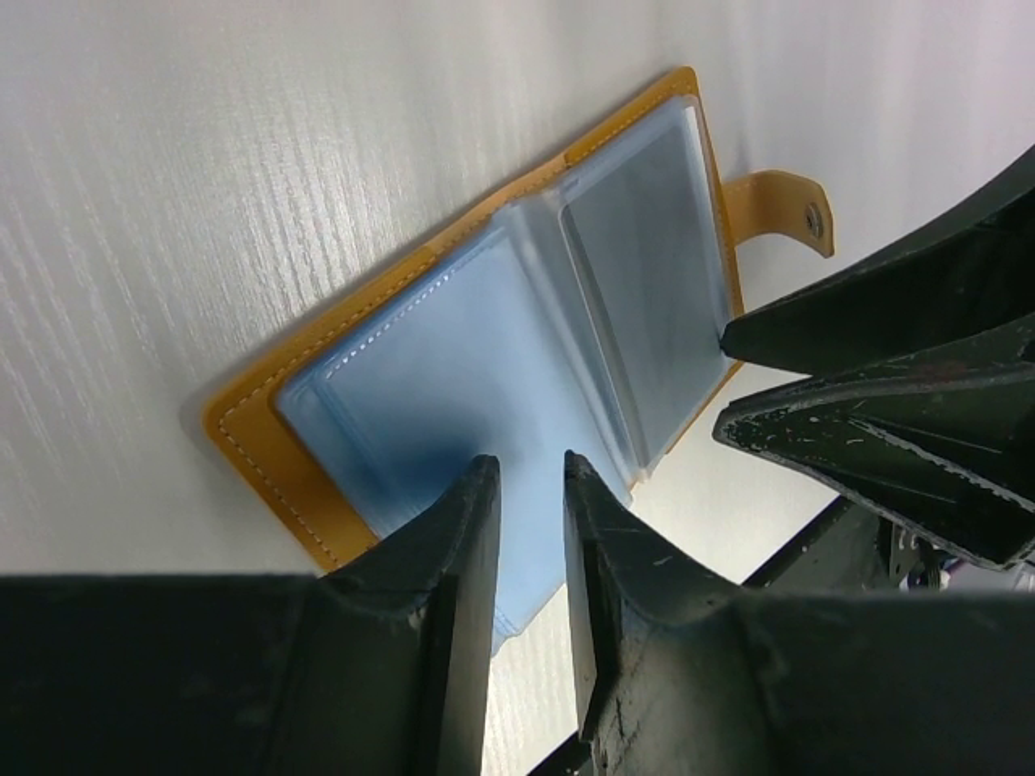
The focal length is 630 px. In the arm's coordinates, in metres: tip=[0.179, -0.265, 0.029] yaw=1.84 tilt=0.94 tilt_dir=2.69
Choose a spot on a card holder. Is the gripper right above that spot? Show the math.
Card holder: at (555, 324)
Spot straight below the gripper: (484, 452)
Error right in the image ≈ 0.016 m
Error up in the image ≈ 0.032 m
Image right, in the arm's axes = (cos(yaw), sin(yaw)) = (cos(1.84), sin(1.84)) = (-0.266, 0.964)
Image up, in the arm's axes = (-sin(yaw), cos(yaw)) = (-0.964, -0.266)
Move = error right × image right + error up × image up = 0.016 × (-0.266, 0.964) + 0.032 × (-0.964, -0.266) = (-0.035, 0.007) m
New position = tip + move = (0.179, -0.265) + (-0.035, 0.007) = (0.144, -0.258) m
Length of the move = √((-0.035)² + 0.007²) = 0.036 m
Lined up (within 0.02 m)? 0.036 ≥ 0.02, so no
